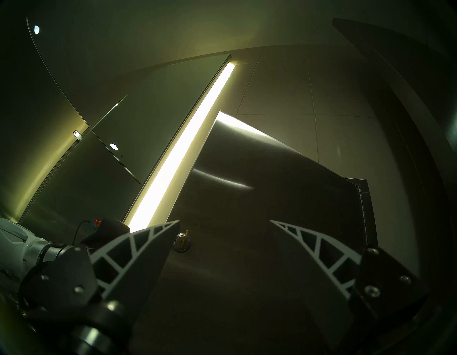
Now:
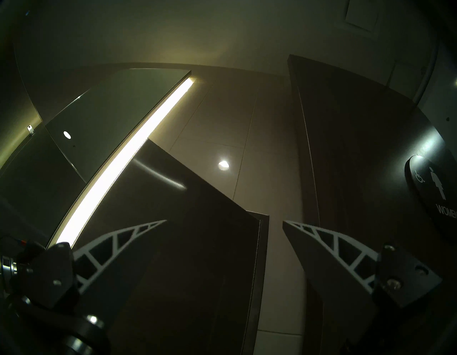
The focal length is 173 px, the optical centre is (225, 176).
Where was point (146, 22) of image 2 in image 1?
[175, 18]
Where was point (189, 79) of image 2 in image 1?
[230, 63]
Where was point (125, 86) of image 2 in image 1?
[168, 81]
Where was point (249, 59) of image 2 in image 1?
[288, 33]
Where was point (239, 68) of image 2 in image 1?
[278, 44]
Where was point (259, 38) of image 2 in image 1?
[294, 9]
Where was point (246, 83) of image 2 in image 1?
[291, 56]
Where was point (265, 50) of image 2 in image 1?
[302, 21]
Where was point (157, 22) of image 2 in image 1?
[186, 16]
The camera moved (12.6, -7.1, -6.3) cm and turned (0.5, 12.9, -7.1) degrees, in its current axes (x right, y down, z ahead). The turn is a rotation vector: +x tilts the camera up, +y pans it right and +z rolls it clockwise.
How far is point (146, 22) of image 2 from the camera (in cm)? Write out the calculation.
Match in image 1: (175, 18)
Lens distortion: too large to triangulate
Depth ~ 107.7 cm
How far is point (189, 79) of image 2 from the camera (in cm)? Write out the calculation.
Match in image 1: (230, 63)
Lens distortion: too large to triangulate
Depth ~ 113.1 cm
